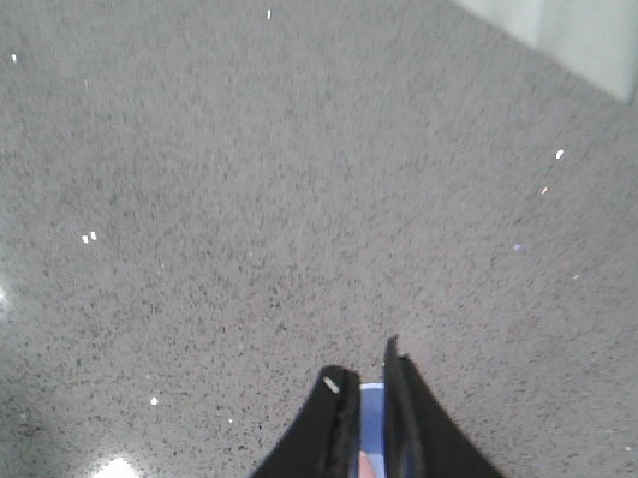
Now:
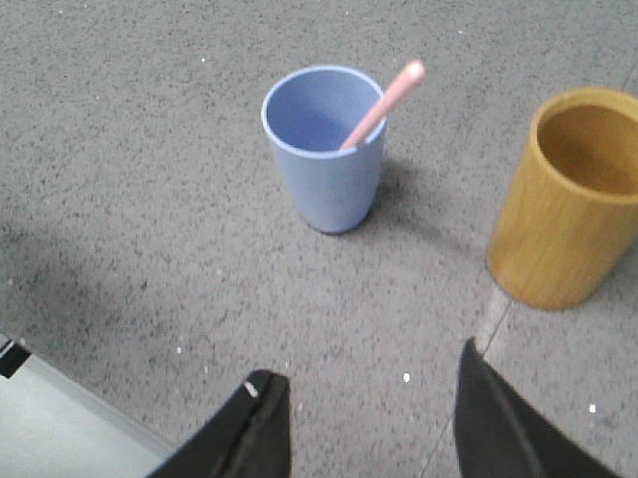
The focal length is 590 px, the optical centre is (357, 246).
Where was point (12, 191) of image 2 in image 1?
[45, 366]
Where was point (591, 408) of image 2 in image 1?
out of view
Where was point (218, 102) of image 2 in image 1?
[284, 304]
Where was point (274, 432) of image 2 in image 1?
on the gripper
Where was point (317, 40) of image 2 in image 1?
[412, 246]
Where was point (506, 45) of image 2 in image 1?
[630, 311]
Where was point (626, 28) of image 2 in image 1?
out of view
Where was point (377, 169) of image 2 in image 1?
out of view
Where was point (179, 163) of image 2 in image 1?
[222, 378]
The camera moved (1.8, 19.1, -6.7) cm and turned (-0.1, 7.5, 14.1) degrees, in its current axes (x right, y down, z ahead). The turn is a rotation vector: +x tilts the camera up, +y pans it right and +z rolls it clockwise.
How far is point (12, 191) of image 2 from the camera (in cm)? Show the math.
Same point in image 1: (45, 366)
Lens distortion: small
Without the rotation = (45, 366) rotated by (0.1, -7.5, -14.1) degrees = (-18, 462)
Disparity in y = 462 - 191 = 271 px
Pixels from centre = 462 - 246 = 216 px
Depth = (focal length · move down - pixels from centre · move ahead) / disparity = (590 · 19.1 - 216 · (-6.7)) / 271 = (11269 - (-1447.2)) / 271 = 12716.2 / 271 = 46.9 cm
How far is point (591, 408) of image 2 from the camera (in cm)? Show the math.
Same point in image 1: out of view, so can't triangulate
Depth by eye ≈ 37.4 cm
